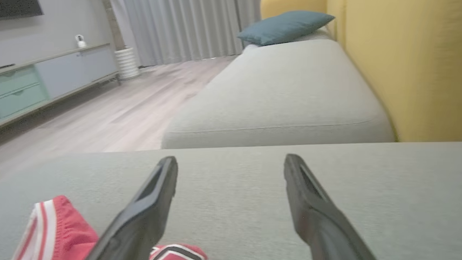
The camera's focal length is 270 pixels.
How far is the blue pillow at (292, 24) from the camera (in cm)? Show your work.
Actual span ≈ 52.5 cm
Edge pixels: (244, 40), (326, 14)
Span in pixels = √((326 - 244)² + (40 - 14)²) = 86 px
Distance = focal length · actual span / span in pixels = 270 · 52.5 / 86 = 164.8 cm
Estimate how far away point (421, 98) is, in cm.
47.9
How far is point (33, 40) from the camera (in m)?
2.50
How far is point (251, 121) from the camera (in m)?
0.63
